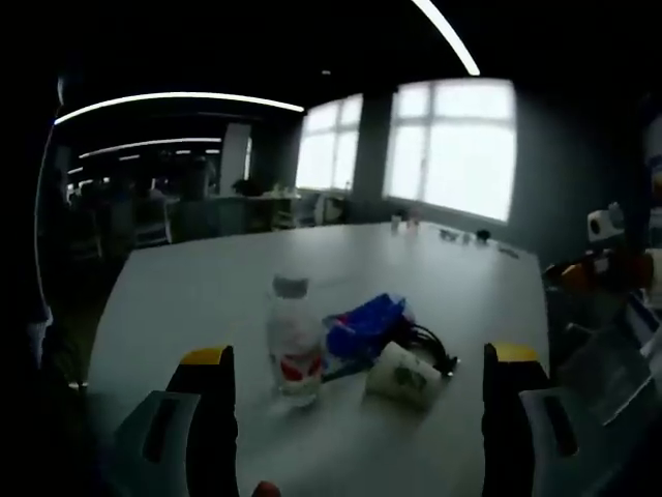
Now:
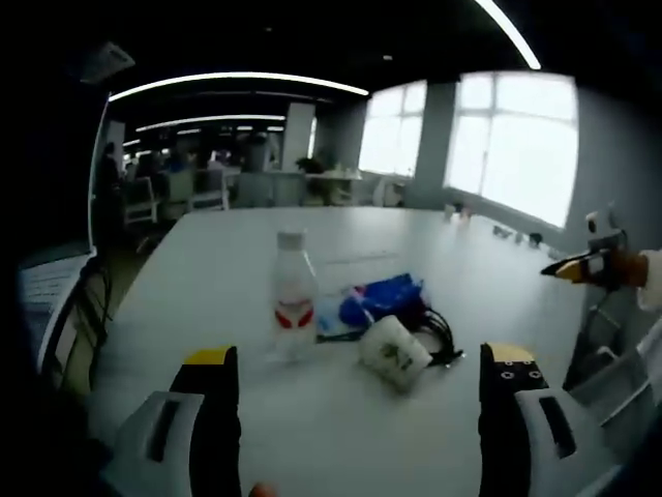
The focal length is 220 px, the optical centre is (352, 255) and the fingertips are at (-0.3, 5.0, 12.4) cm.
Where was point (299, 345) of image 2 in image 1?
[307, 390]
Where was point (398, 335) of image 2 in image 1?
[404, 359]
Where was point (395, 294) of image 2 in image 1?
[380, 317]
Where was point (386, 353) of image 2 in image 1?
[399, 379]
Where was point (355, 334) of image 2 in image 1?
[353, 366]
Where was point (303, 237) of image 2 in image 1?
[306, 283]
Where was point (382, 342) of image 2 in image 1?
[392, 369]
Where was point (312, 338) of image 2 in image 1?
[319, 381]
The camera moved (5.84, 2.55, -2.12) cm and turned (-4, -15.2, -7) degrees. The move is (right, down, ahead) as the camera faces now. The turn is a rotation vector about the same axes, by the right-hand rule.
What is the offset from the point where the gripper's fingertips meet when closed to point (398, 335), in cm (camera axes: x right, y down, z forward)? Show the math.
Same point in image 1: (404, 359)
Lens distortion: small
With the camera's turn undone = (404, 359) rotated by (4, 15.2, 7) degrees = (455, 359)
Shift in x = 455 - 398 = 57 px
Pixels from centre = 455 - 352 = 103 px
Depth = (focal length × move right - pixels from centre × move ahead) / shift = (220 × 5.84 - 103 × (-2.12)) / 57 = (1284.8 - (-218.36)) / 57 = 1503.16 / 57 = 26.4 cm
Right of the camera ≈ 5.8 cm
Down from the camera ≈ 10.3 cm
From the fingertips = (right, down, depth) - fingertips = (5.8, 10.3, 26.4) - (-0.3, 5.0, 12.4) = (6.1, 5.3, 14.0) cm
Between the fingers? no
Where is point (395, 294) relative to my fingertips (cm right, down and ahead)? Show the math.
Same point in image 1: (380, 317)
Lens distortion: small
With the camera's turn undone = (380, 317) rotated by (4, 15.2, 7) degrees = (434, 311)
Shift in x = 434 - 395 = 39 px
Pixels from centre = 434 - 352 = 82 px
Depth = (focal length × move right - pixels from centre × move ahead) / shift = (220 × 5.84 - 82 × (-2.12)) / 39 = (1284.8 - (-173.84)) / 39 = 1458.64 / 39 = 37.4 cm
Right of the camera ≈ 7.4 cm
Down from the camera ≈ 6.8 cm
From the fingertips = (right, down, depth) - fingertips = (7.4, 6.8, 37.4) - (-0.3, 5.0, 12.4) = (7.7, 1.8, 25.0) cm
Between the fingers? no
